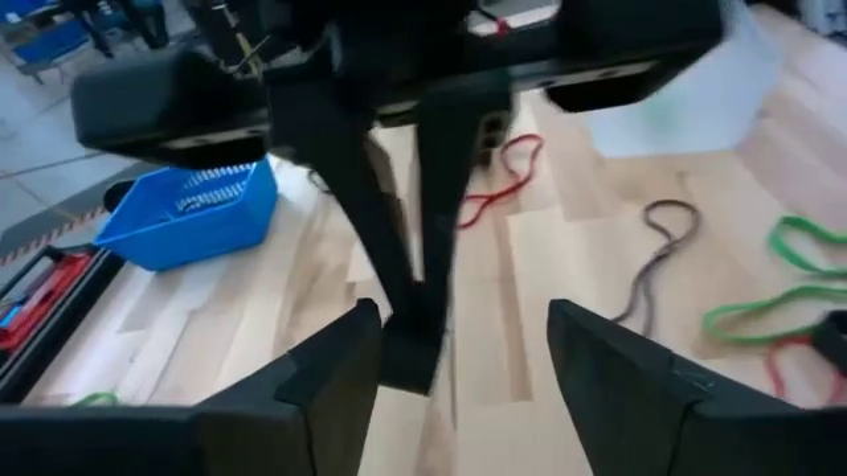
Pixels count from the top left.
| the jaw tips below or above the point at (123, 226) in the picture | Below. |
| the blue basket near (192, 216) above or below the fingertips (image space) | Above. |
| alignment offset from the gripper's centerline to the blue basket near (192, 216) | 0.215 m left, 0.050 m down. |
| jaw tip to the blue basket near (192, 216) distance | 0.340 m. |
